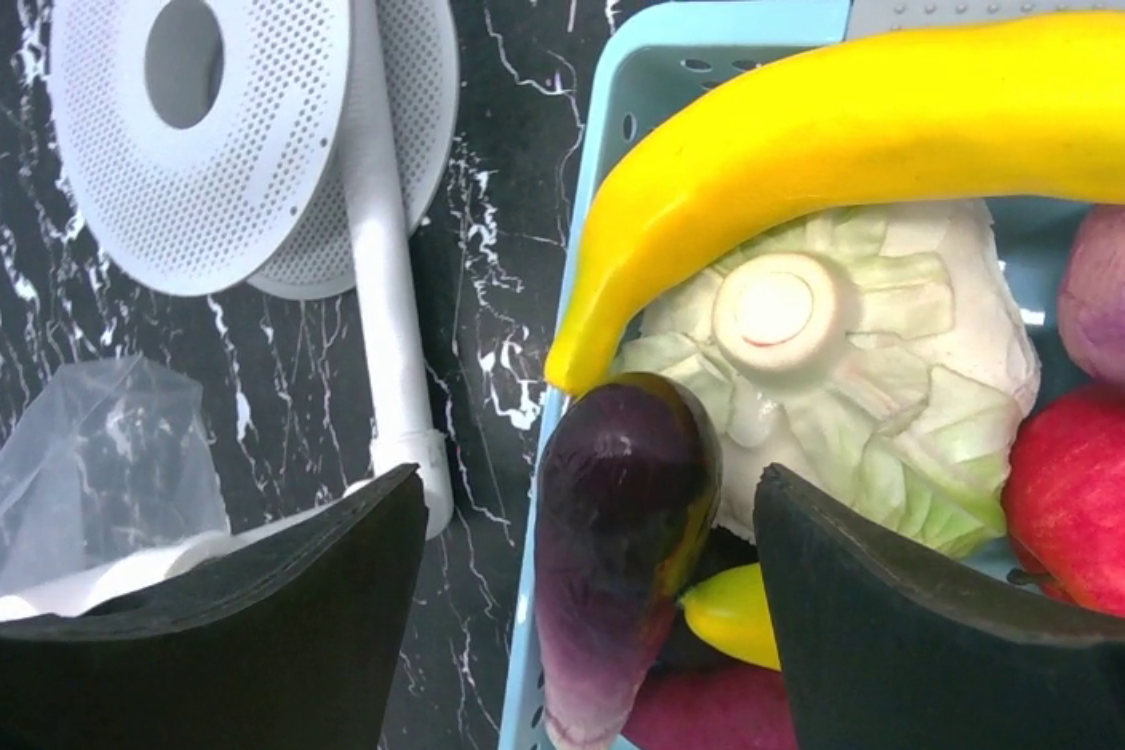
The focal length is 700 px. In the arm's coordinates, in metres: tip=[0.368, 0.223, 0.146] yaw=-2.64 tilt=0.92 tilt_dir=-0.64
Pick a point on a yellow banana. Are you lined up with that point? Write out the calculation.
Yellow banana: at (1087, 104)
Where the gripper would land if it went straight down: (589, 479)
Error right in the image ≈ 0.090 m
Error up in the image ≈ 0.070 m
Image right, in the arm's axes = (cos(yaw), sin(yaw)) = (cos(-2.64), sin(-2.64)) = (-0.877, -0.481)
Image up, in the arm's axes = (-sin(yaw), cos(yaw)) = (0.481, -0.877)
Move = error right × image right + error up × image up = 0.090 × (-0.877, -0.481) + 0.070 × (0.481, -0.877) = (-0.045, -0.105) m
Goal = tip + move = (0.368, 0.223) + (-0.045, -0.105) = (0.323, 0.118) m
Length of the move = √((-0.045)² + (-0.105)²) = 0.114 m
Lined up (within 0.02 m)? 0.114 ≥ 0.02, so no
